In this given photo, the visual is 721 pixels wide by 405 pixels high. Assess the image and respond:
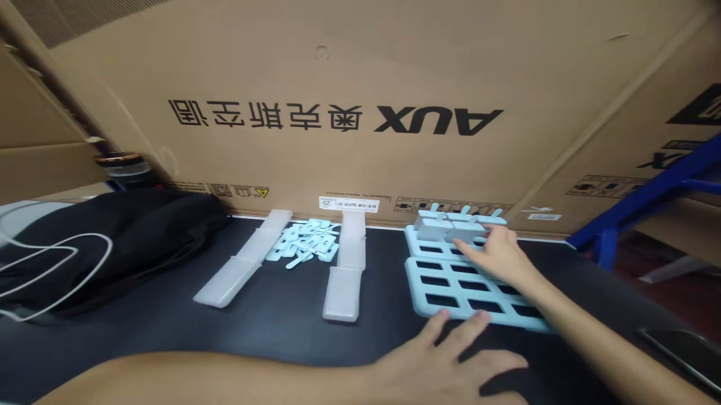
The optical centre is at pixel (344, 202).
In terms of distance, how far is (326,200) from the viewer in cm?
43.8

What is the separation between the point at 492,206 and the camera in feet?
1.34

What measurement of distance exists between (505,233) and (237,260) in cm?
48.6

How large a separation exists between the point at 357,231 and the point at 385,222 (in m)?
0.14

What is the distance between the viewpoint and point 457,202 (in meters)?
0.41

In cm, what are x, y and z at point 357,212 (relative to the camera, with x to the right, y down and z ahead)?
(3.2, 3.2, 42.9)

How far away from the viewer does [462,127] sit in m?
0.30

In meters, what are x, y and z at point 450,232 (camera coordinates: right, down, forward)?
(0.238, 0.089, 0.401)

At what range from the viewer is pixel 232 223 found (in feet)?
1.54

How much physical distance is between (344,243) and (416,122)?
0.32 meters

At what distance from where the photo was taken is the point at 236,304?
11.15 inches

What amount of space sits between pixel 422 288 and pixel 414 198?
23.3 cm

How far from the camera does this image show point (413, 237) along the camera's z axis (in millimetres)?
414

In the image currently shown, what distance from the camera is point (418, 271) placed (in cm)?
32.3

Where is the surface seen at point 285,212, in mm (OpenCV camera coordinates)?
(-152, 37, 463)

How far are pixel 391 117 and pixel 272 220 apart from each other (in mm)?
377

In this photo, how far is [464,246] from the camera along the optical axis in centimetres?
33.5

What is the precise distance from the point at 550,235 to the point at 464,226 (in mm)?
326

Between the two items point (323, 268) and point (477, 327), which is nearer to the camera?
point (477, 327)
